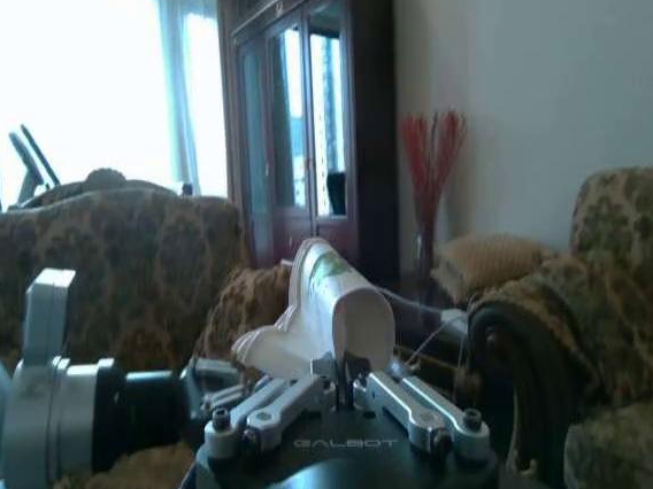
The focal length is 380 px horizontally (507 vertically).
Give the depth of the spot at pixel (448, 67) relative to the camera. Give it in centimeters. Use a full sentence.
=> The z-distance from the camera to the spot at pixel (448, 67) is 233.1 centimeters.
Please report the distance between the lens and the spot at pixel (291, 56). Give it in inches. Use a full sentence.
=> From where the picture was taken, the spot at pixel (291, 56) is about 112.2 inches away.
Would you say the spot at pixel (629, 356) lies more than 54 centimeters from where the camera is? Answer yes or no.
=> yes
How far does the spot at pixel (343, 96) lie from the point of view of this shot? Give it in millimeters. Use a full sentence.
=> The distance from the camera to the spot at pixel (343, 96) is 2428 millimeters.
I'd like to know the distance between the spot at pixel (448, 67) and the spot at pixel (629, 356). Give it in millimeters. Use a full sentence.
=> The vector from the spot at pixel (448, 67) to the spot at pixel (629, 356) has a length of 1612 millimeters.
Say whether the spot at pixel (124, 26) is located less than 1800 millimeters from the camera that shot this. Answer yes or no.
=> no
